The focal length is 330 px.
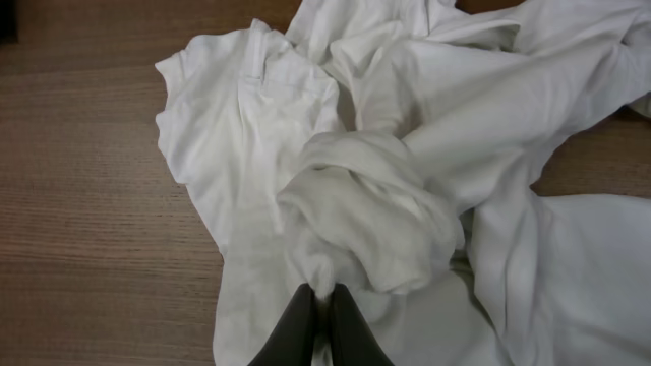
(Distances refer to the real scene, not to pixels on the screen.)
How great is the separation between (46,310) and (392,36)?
0.302 metres

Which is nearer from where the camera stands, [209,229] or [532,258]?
[532,258]

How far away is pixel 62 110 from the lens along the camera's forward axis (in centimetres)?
24.5

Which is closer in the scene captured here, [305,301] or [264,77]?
[305,301]

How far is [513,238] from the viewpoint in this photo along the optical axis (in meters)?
0.167

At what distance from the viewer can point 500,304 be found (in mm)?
168

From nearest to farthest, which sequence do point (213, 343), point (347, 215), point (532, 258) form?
point (347, 215) < point (532, 258) < point (213, 343)

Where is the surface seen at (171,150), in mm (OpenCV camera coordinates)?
(-104, -22, 220)

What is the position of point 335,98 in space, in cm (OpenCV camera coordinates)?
(0.6, -5.6, 21.8)

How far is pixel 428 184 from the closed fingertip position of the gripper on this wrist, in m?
0.088

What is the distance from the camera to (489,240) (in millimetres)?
166

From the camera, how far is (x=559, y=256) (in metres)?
0.181

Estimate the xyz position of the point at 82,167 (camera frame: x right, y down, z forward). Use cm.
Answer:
(-17.7, -1.2, 23.8)

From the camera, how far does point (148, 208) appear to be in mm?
229

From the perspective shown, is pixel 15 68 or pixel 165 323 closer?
pixel 165 323

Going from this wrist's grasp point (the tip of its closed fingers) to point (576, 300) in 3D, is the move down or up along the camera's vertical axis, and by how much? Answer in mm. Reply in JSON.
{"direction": "down", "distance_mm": 32}

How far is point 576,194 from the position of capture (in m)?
0.205

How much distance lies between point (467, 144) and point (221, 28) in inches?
7.55

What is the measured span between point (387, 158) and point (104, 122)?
21.4 cm

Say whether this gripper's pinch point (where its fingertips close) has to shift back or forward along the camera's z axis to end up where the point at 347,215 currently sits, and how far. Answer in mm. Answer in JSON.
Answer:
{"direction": "forward", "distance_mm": 42}

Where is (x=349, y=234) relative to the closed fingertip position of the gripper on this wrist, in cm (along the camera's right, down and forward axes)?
(1.0, -1.3, 4.0)

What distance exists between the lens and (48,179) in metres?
0.239

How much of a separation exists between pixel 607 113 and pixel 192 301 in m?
0.284

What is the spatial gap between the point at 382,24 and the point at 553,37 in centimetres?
10.3

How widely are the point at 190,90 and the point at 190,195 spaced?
0.232 feet

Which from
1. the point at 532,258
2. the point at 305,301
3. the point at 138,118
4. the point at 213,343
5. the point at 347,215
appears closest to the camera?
the point at 305,301

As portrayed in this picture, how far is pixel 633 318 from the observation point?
18.2 centimetres
